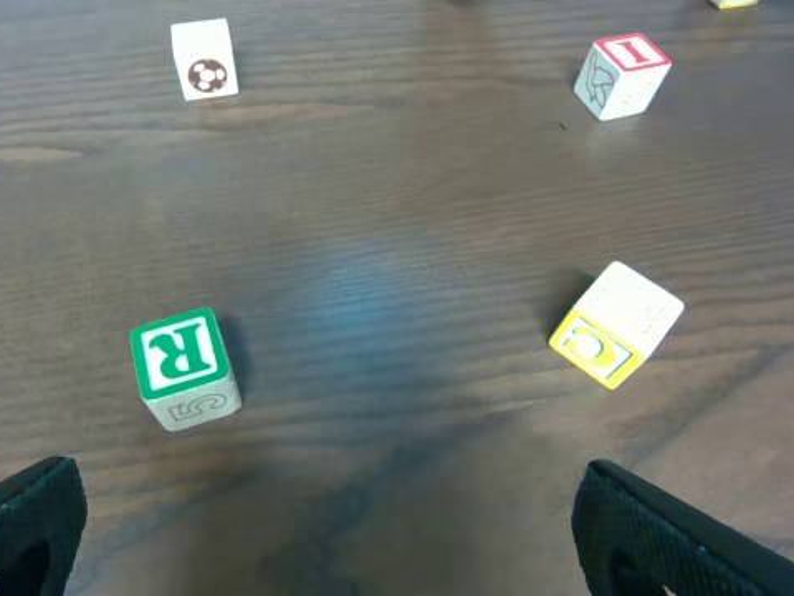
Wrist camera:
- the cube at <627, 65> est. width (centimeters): 4.0
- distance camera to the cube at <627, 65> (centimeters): 27.0
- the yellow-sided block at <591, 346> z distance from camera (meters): 0.200
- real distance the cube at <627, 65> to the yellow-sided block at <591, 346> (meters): 0.163
